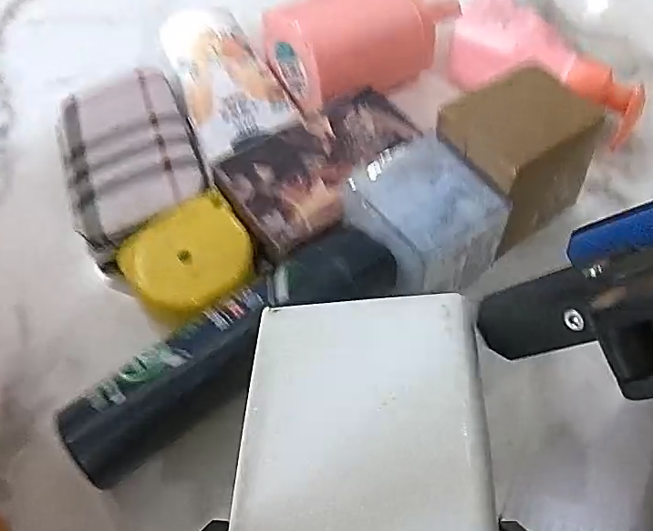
Q: Not the pixel distance, the real one: how far is the light-blue box at <431, 213> from pixel <460, 220>?
A: Around 0.4 inches.
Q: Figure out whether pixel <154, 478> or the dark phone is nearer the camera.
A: I can't tell, because I don't see any dark phone.
Q: How far into the scene is pixel <198, 98>, counting from the camera?
A: I'd say 13.0 inches.
Q: Find out if the plaid case is farther than 5 inches from the camera
A: Yes
Q: Point to a yellow round case, then give the depth in inches.
A: <185, 258>, 10.7 inches
Q: Depth estimate for the dark tube at <185, 377>, please.
A: I'd say 9.0 inches.
